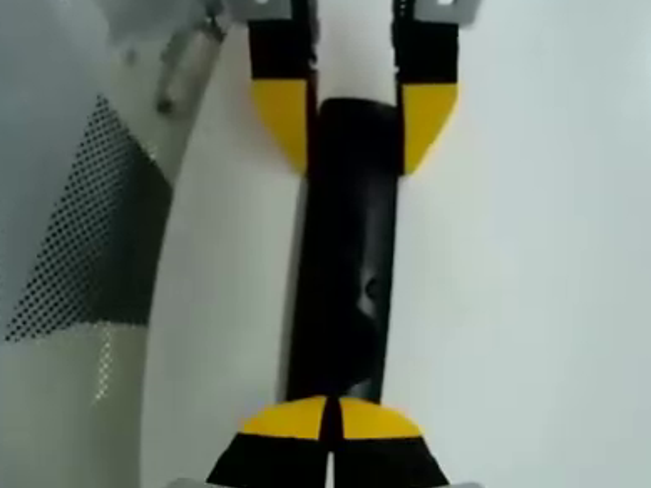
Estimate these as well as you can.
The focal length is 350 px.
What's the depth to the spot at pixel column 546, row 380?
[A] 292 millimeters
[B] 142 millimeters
B
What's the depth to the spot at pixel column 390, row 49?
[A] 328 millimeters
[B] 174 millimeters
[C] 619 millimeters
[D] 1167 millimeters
B
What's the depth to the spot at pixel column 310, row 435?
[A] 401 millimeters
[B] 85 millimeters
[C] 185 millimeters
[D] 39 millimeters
B
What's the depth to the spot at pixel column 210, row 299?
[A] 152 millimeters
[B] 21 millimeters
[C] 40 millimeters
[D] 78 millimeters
A
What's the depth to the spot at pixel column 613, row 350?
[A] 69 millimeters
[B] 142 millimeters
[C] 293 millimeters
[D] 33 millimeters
B
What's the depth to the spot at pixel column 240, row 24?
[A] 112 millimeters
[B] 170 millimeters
A
